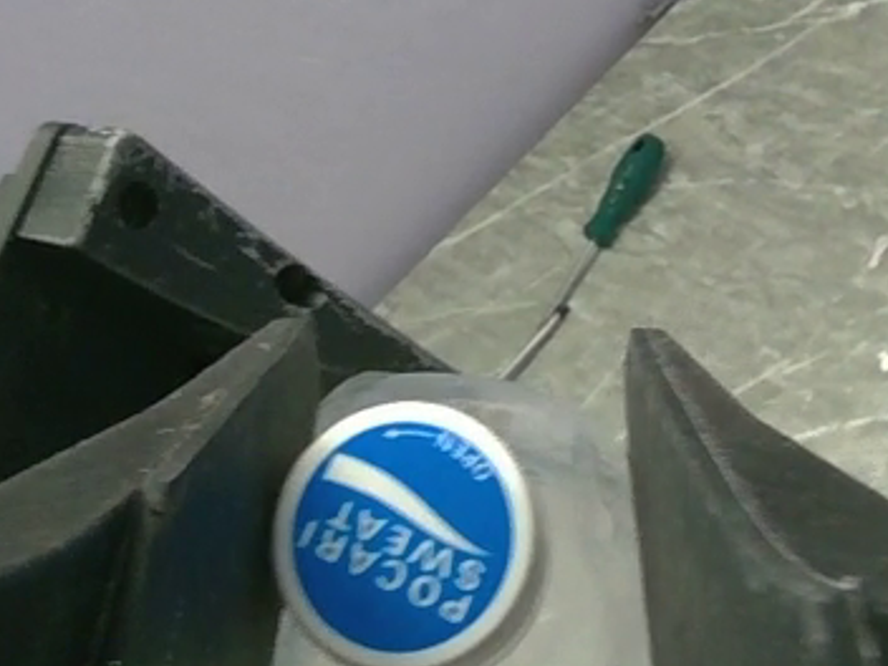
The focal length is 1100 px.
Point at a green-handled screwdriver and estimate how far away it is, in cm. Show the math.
Pixel: (642, 162)
Edges: (543, 347), (657, 136)
Size in the image = √((657 − 543)² + (347 − 136)²) = 240 px
True size ≈ 16.6 cm
Distance from the camera = focal length × true size / size in the image = 1100 × 16.6 / 240 = 76.1 cm
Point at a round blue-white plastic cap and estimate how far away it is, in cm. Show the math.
Pixel: (404, 523)
Edges: (273, 538), (536, 538)
Size in the image = 536 − 273 = 263 px
True size ≈ 2.8 cm
Distance from the camera = focal length × true size / size in the image = 1100 × 2.8 / 263 = 11.7 cm
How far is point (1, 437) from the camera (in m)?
0.165
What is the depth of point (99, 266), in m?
0.165
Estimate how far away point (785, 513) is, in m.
0.082
